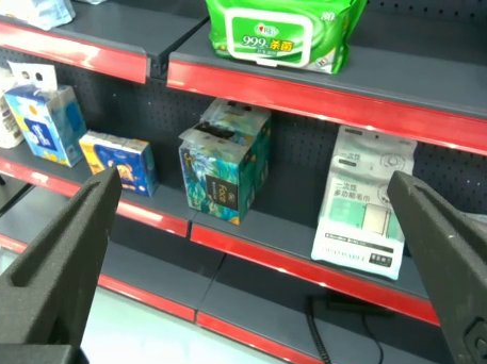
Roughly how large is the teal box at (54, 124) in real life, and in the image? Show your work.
Physical size ≈ 18.8 cm
Opposite edges: (36, 87), (73, 164)
Size in the image = √((73 − 36)² + (164 − 87)²) = 85 px
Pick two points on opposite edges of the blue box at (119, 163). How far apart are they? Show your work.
Physical size ≈ 15.2 cm
Opposite edges: (85, 157), (155, 170)
Size in the image = √((155 − 85)² + (170 − 157)²) = 71 px
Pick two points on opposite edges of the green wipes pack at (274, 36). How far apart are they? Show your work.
Physical size ≈ 18.1 cm
Opposite edges: (210, 36), (348, 36)
Size in the image = 348 − 210 = 138 px
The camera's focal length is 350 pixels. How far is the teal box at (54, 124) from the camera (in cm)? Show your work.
Depth = focal length × physical size / size in the image = 350 × 18.8 / 85 = 77.4 cm
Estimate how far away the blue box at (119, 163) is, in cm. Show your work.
Depth = focal length × physical size / size in the image = 350 × 15.2 / 71 = 74.9 cm
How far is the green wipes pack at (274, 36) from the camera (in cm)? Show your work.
Depth = focal length × physical size / size in the image = 350 × 18.1 / 138 = 45.9 cm
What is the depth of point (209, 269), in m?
1.06
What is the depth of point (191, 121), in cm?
88.3
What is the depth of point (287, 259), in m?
0.71
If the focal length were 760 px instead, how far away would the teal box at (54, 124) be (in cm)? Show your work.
Depth = focal length × physical size / size in the image = 760 × 18.8 / 85 = 168.1 cm
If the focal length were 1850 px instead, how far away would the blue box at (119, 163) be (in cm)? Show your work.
Depth = focal length × physical size / size in the image = 1850 × 15.2 / 71 = 396.1 cm
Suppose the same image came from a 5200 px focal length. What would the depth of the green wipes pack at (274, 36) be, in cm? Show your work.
Depth = focal length × physical size / size in the image = 5200 × 18.1 / 138 = 682.0 cm
